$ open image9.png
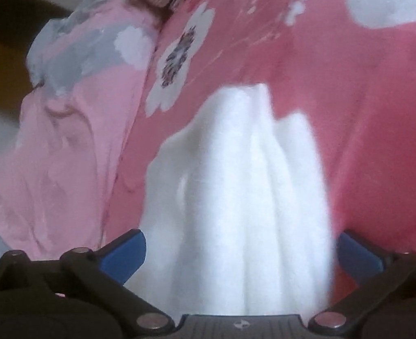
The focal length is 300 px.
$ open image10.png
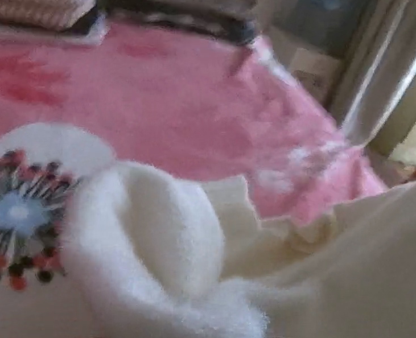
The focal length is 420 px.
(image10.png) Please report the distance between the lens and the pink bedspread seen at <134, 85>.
Around 49.6 centimetres.
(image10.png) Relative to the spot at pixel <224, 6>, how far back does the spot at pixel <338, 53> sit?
85.9 centimetres more distance.
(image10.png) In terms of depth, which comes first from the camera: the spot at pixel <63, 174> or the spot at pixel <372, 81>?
The spot at pixel <63, 174> sits closer.
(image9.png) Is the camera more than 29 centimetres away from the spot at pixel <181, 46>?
Yes
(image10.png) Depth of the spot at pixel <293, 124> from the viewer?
54.1 centimetres.
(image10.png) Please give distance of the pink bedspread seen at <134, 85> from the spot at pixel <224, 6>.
approx 27.7 centimetres
